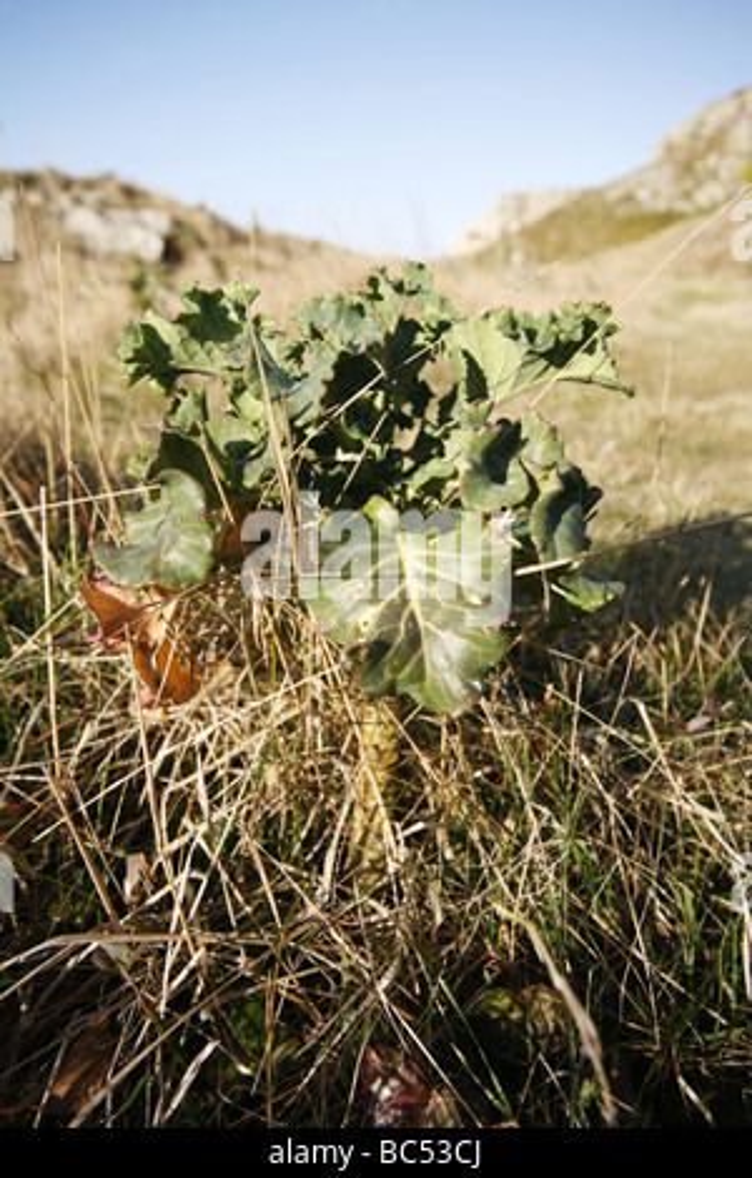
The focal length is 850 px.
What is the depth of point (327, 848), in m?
0.739
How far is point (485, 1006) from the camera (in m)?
0.636
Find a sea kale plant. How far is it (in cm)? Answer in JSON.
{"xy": [367, 459], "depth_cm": 60.6}
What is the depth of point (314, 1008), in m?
0.625
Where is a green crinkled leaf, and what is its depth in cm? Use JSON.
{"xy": [417, 610], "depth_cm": 53.0}
